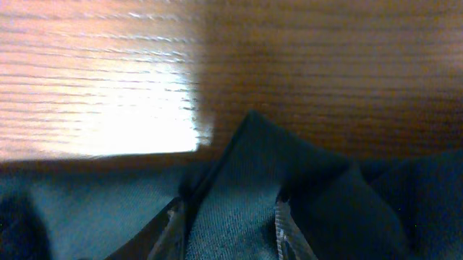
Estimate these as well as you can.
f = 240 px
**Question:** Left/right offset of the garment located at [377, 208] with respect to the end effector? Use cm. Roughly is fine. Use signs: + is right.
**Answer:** 6

